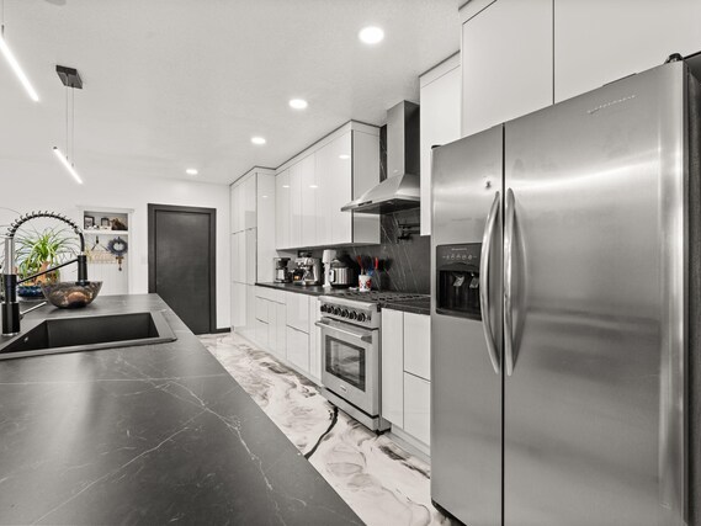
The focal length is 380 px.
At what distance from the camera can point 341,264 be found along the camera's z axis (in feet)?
12.5

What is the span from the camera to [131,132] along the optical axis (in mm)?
3690

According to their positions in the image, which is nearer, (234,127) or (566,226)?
(566,226)

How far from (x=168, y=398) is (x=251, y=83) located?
8.24 feet

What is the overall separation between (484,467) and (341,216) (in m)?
2.48

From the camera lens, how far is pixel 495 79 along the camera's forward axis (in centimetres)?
165

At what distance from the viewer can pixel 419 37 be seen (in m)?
2.13

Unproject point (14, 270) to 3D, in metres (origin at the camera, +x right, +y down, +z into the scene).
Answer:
(-1.11, 0.02, 1.25)

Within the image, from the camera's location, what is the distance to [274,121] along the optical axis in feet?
11.2

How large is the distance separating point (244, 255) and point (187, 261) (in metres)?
1.05

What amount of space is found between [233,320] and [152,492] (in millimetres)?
5780

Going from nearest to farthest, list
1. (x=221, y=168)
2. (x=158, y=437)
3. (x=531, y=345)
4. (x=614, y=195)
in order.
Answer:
(x=158, y=437) < (x=614, y=195) < (x=531, y=345) < (x=221, y=168)

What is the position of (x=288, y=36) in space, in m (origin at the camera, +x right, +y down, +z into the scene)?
(-0.35, -1.29, 2.14)

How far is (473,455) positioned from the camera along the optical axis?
1477 millimetres

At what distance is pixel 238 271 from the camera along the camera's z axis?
5.72 m

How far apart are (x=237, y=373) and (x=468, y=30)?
138 inches

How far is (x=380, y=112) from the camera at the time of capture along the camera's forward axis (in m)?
3.20

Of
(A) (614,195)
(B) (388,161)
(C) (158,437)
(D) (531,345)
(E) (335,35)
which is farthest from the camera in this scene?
(B) (388,161)

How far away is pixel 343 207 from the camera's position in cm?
323

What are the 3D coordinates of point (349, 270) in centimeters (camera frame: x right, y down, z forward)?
(-1, 7, 384)

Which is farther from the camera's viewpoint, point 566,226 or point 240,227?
point 240,227

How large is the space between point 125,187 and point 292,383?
3.90 m

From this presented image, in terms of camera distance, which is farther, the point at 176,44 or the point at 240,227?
the point at 240,227
